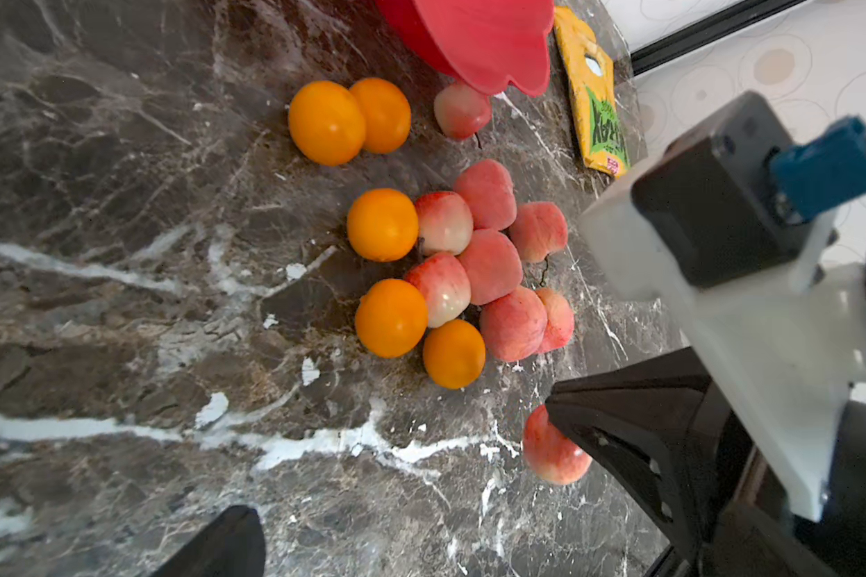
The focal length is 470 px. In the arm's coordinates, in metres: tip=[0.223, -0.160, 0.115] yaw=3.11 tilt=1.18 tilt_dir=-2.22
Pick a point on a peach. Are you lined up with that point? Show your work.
Peach: pixel (512, 323)
Going straight down, the gripper lands at: (213, 505)
Gap right in the image ≈ 0.136 m
Gap up in the image ≈ 0.082 m
Image right, in the arm's axes = (cos(yaw), sin(yaw)) = (cos(3.11), sin(3.11)) = (-1.000, 0.032)
Image up, in the arm's axes = (-sin(yaw), cos(yaw)) = (-0.032, -1.000)
Move = gap right · image right + gap up · image up = 0.136 · (-1.000, 0.032) + 0.082 · (-0.032, -1.000) = (-0.139, -0.078) m
Target = tip + move = (0.223, -0.160) + (-0.139, -0.078) = (0.084, -0.238) m
Length of the move = √((-0.139)² + (-0.078)²) = 0.159 m
Lined up (within 0.02 m)? 0.159 ≥ 0.02, so no
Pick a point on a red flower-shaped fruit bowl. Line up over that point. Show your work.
Red flower-shaped fruit bowl: pixel (471, 14)
Going straight down, the gripper lands at: (213, 505)
Gap right in the image ≈ 0.116 m
Gap up in the image ≈ 0.304 m
Image right, in the arm's axes = (cos(yaw), sin(yaw)) = (cos(3.11), sin(3.11)) = (-1.000, 0.032)
Image up, in the arm's axes = (-sin(yaw), cos(yaw)) = (-0.032, -1.000)
Move = gap right · image right + gap up · image up = 0.116 · (-1.000, 0.032) + 0.304 · (-0.032, -1.000) = (-0.126, -0.300) m
Target = tip + move = (0.223, -0.160) + (-0.126, -0.300) = (0.097, -0.460) m
Length of the move = √((-0.126)² + (-0.300)²) = 0.325 m
Lined up already (within 0.02 m)? 0.325 ≥ 0.02, so no
